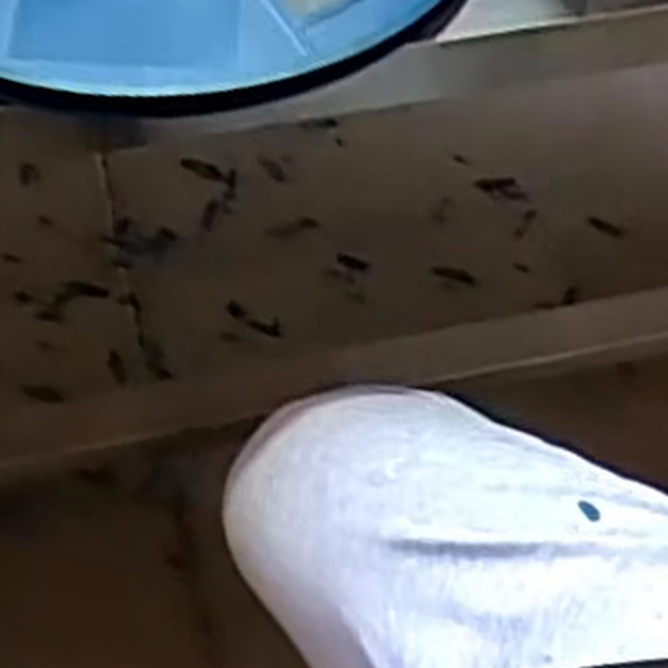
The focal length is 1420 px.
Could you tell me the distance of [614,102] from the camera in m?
1.066

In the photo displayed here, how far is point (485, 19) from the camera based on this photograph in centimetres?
61.7

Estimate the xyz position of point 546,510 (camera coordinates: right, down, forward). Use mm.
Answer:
(85, 71, 570)

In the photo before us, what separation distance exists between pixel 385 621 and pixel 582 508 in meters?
0.092

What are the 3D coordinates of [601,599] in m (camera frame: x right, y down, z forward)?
(0.100, 0.099, 0.534)

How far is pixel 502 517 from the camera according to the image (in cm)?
56.8

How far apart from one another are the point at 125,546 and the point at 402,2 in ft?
1.592

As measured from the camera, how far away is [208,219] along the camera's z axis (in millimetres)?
1087

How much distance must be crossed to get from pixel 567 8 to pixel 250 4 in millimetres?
140

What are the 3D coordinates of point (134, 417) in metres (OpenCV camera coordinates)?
(-0.123, 0.052, 0.886)

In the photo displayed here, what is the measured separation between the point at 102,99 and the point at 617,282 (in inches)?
23.80

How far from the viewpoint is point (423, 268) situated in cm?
107.1

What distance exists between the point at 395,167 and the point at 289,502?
1.706 feet

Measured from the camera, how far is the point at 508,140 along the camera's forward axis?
1.103 meters

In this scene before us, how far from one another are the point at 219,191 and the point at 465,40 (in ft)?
1.633

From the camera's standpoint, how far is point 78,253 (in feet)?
3.571

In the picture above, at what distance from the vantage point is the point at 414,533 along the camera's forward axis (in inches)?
22.96

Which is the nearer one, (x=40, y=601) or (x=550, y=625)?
(x=550, y=625)

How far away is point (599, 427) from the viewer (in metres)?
1.014
